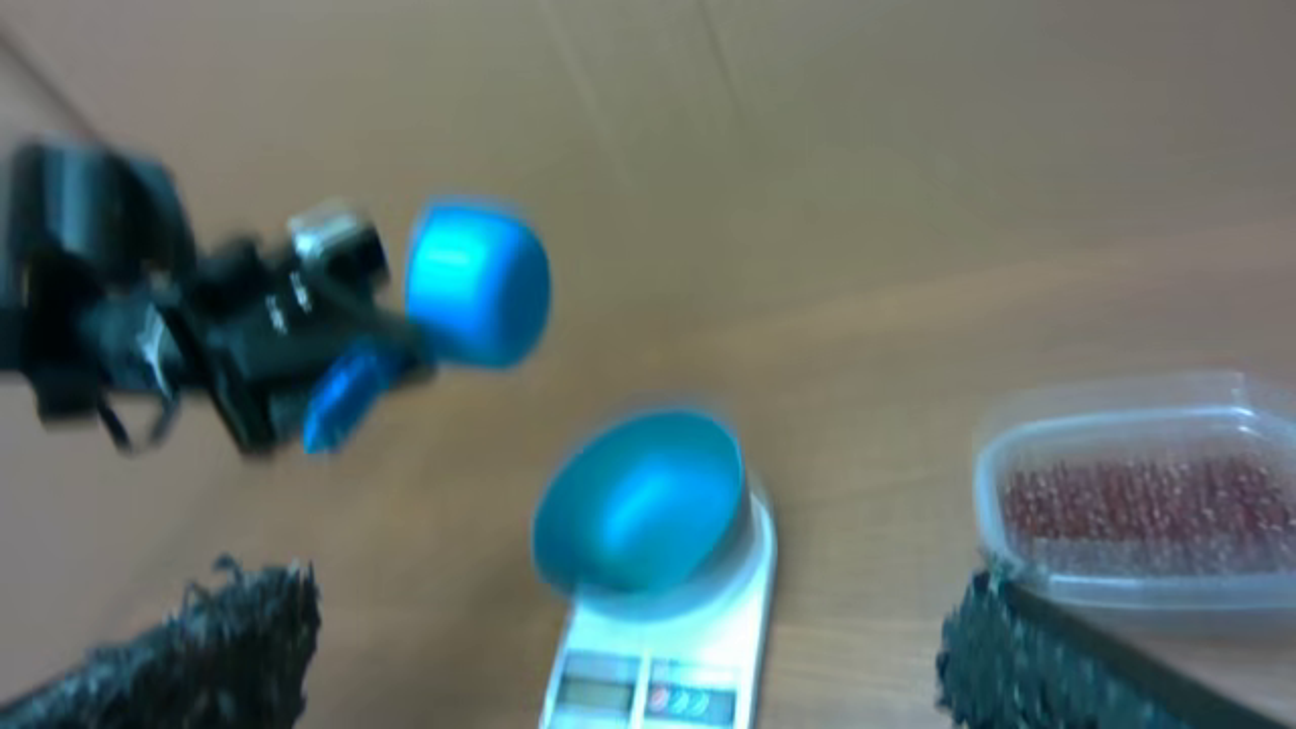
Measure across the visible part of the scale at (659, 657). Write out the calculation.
True size ≈ 12.8 cm
Edge pixels: (577, 594), (765, 621)
Size in pixels = √((765 − 577)² + (621 − 594)²) = 190 px
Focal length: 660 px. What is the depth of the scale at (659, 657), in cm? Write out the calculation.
Depth = focal length × true size ÷ size in pixels = 660 × 12.8 ÷ 190 = 44.5 cm
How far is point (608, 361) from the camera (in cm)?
78.5
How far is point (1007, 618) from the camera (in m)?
0.083
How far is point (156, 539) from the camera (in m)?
0.921
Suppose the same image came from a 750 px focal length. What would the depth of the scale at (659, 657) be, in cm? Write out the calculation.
Depth = focal length × true size ÷ size in pixels = 750 × 12.8 ÷ 190 = 50.5 cm
